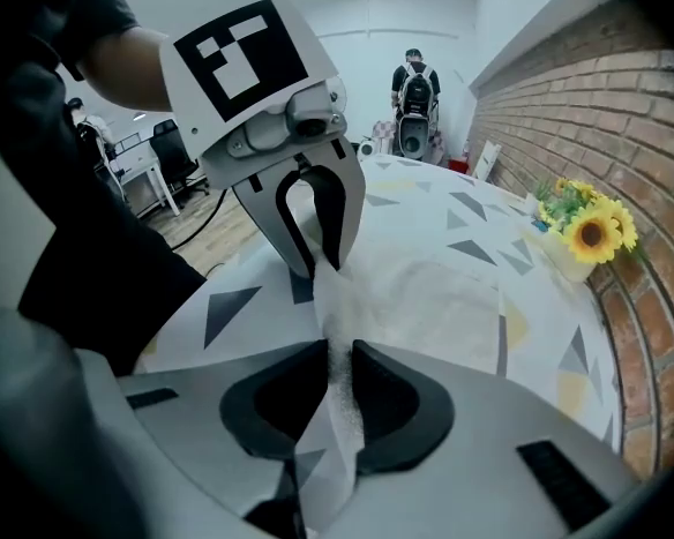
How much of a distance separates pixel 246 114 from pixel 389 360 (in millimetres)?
143

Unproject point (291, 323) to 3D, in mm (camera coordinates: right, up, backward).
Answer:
(-41, -49, -152)

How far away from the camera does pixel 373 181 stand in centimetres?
35.7

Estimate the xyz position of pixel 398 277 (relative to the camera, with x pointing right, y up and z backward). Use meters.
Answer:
(0.068, -0.009, -0.185)

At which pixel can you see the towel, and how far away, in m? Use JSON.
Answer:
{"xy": [434, 291], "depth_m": 0.172}

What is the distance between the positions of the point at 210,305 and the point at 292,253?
0.362ft

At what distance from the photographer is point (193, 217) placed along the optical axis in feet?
5.63

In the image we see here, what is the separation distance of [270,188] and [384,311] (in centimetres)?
14.1

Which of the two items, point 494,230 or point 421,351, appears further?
point 494,230

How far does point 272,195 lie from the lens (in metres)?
0.12

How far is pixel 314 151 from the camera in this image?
11.1 centimetres

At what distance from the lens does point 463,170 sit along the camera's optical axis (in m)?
1.43

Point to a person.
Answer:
(413, 55)

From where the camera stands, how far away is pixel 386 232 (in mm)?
237

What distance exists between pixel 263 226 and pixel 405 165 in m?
0.50

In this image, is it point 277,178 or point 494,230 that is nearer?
point 277,178

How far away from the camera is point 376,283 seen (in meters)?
0.18

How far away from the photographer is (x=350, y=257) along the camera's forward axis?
205 millimetres

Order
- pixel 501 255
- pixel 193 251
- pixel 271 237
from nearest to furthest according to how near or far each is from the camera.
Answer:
pixel 271 237 → pixel 501 255 → pixel 193 251
